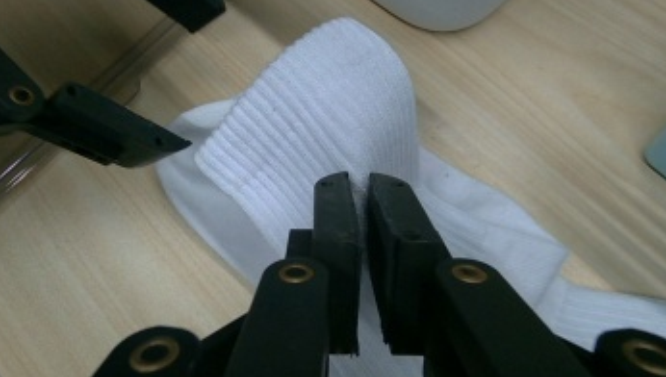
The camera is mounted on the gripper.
At what distance from the camera does pixel (532, 162) appear? Reply in plain English. -> About 0.168 m from the camera.
Ranking pixel (539, 243) and pixel (72, 110) by distance from the camera, which comes out farther? Reply in plain English. -> That's pixel (539, 243).
need distance pixel (532, 162) to pixel (70, 249)
Reply in plain English. -> Best guess: 0.189 m.
Check whether the distance from the camera to pixel (68, 185) is below 0.1 m. True or false? -> false
How far is pixel (241, 306) from me, looking through this camera? Reply in plain English. -> About 0.158 m.
please estimate depth for pixel (70, 249)
Reply in plain English. -> Somewhere near 0.167 m.
Find the depth of pixel (435, 195). Reply in plain English. -> Close to 0.163 m.
